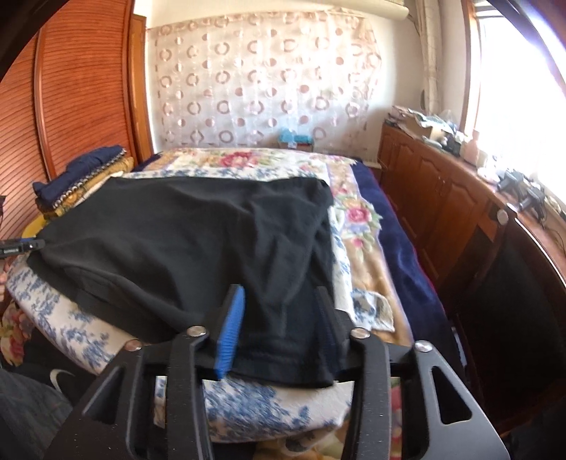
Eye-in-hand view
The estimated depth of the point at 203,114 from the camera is 74 inches.
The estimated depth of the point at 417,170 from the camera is 51 inches.
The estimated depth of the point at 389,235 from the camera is 29 inches.
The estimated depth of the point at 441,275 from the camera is 40 inches.
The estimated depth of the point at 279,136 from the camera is 77 inches.
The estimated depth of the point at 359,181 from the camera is 44 inches.
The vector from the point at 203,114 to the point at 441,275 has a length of 95 inches.
